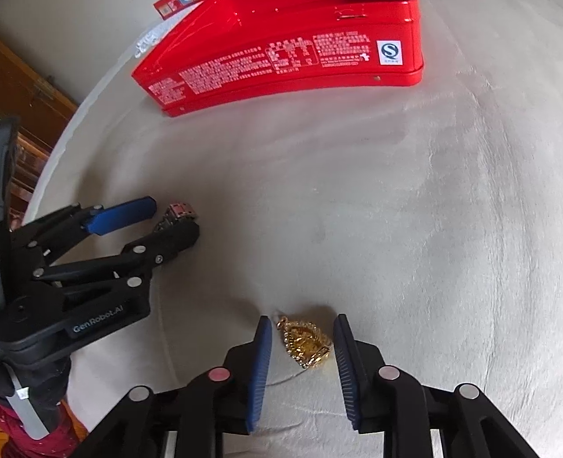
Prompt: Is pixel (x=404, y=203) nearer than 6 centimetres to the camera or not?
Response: no

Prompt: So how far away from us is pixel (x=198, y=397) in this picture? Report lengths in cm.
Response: 6.2

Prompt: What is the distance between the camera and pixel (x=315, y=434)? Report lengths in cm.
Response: 10.0

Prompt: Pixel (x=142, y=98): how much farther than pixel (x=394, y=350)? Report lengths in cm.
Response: 21.7

